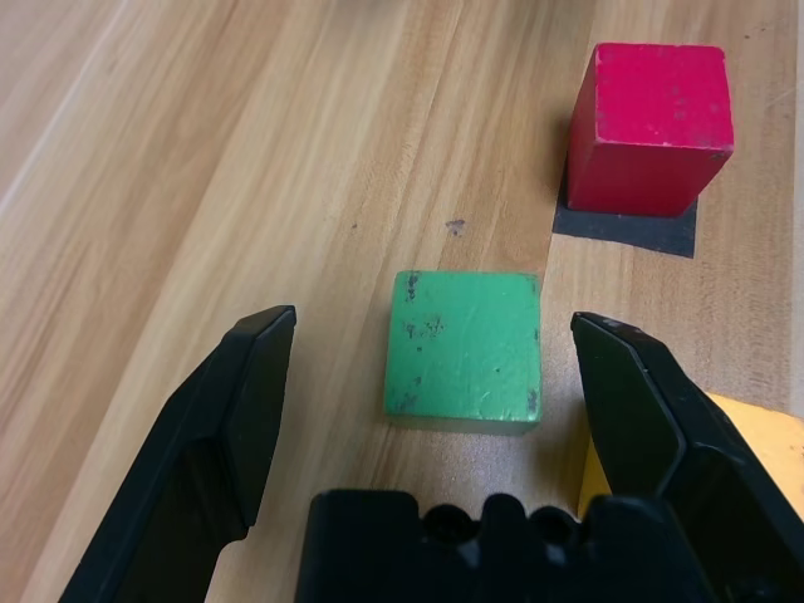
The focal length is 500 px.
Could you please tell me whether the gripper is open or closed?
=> It is open.
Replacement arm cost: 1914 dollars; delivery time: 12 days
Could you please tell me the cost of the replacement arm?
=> 1914 dollars
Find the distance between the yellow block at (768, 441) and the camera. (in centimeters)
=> 11.5
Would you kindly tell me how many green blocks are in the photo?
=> There is one green block in the photo.
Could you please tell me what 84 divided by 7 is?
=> 84 divided by 7 is 12.
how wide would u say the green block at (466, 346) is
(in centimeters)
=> 4.0
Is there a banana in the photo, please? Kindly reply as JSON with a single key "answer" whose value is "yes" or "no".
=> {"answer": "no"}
